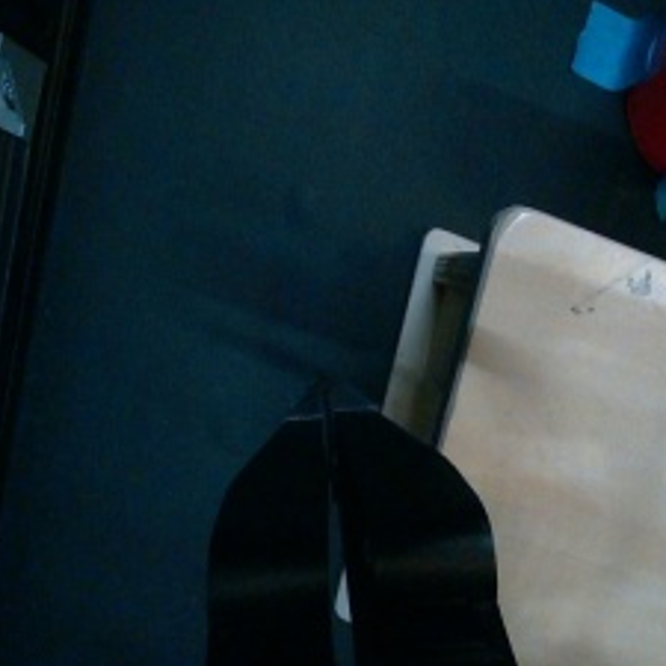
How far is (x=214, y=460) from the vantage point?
23.2cm

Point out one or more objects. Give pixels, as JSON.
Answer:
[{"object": "small wooden box", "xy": [572, 451]}]

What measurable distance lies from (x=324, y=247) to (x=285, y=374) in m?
0.05

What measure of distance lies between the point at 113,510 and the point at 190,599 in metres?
0.05

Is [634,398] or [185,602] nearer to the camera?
[634,398]

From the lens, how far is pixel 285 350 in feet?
0.74

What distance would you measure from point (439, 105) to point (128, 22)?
147 mm

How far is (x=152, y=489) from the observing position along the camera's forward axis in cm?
23.4

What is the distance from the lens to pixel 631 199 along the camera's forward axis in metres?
0.21

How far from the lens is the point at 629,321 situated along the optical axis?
0.403ft

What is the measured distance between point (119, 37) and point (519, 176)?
191mm

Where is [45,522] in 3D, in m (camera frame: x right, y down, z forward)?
(-0.151, 0.075, 0.237)

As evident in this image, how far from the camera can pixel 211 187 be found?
8.55 inches

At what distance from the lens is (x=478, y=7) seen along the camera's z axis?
0.21m

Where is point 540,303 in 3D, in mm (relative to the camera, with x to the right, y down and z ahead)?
(54, -6, 122)

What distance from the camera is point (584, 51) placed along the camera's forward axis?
8.09 inches

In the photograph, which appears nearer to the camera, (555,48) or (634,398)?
(634,398)
